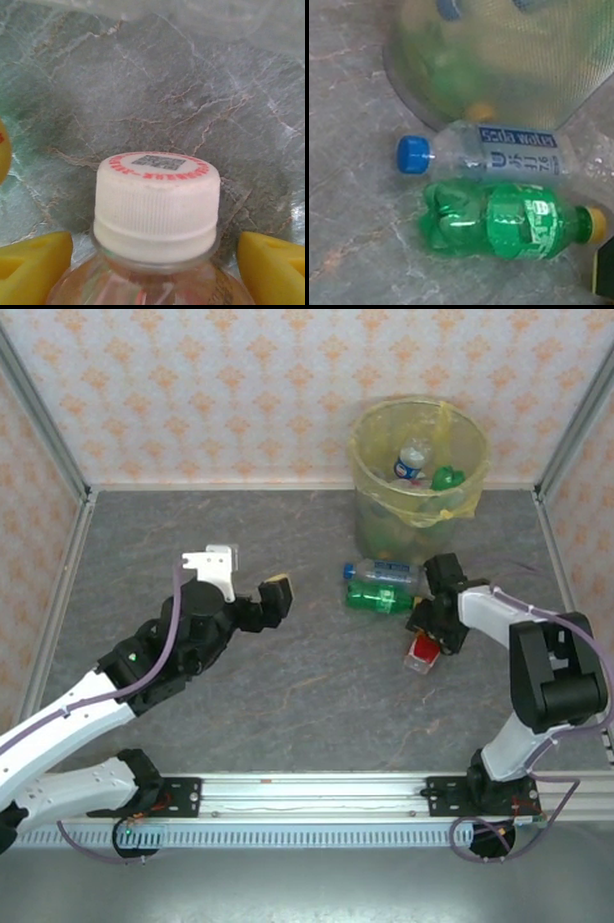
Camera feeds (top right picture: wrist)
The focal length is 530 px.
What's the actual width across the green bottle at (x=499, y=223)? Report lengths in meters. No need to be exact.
Somewhere near 0.06 meters.
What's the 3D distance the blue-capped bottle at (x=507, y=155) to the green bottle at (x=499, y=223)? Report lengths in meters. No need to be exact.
Roughly 0.07 meters in a straight line.
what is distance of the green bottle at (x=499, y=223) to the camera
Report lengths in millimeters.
That's 407 millimeters.
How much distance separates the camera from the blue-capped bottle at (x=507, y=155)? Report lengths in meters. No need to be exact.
Maybe 0.45 meters.
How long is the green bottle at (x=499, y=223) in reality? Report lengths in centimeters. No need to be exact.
About 16 centimeters.
